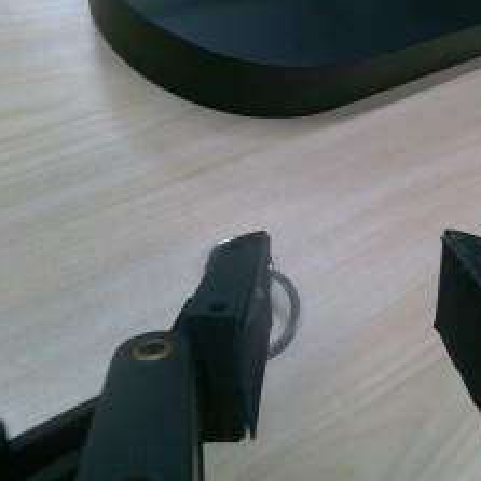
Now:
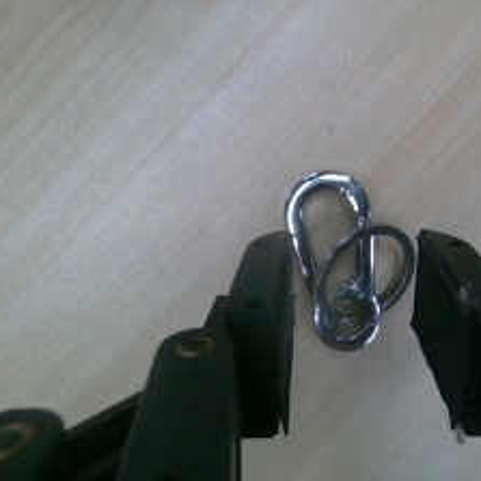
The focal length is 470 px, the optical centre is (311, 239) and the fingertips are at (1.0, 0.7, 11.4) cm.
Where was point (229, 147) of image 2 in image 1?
[166, 218]
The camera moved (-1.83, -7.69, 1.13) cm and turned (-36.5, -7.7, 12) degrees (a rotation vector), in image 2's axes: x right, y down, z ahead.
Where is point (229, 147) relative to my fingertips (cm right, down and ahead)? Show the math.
Same point in image 1: (166, 218)
Lens distortion: small
Without the rotation = (166, 218) rotated by (36.5, 7.7, -12) degrees = (169, -96)
Disparity in y = -96 - 147 = -243 px
Pixels from centre = -96 - 239 = -335 px
Depth = (focal length * move down - pixels from centre * move ahead) / disparity = (470 * (-7.69) - (-335) * 1.13) / (-243) = (-3614.3 - (-378.55)) / (-243) = -3235.75 / (-243) = 13.3 cm
Right of the camera = (x - centre x) * depth / focal length = (229 - 311) * 13.3 / 470 = -2.3 cm
Down from the camera = (y - centre y) * depth / focal length = (147 - 239) * 13.3 / 470 = -2.6 cm
Offset = (right, down, depth) - fingertips = (-2.3, -2.6, 13.3) - (1.0, 0.7, 11.4) = (-3.3, -3.3, 1.9) cm
Between the fingers? no
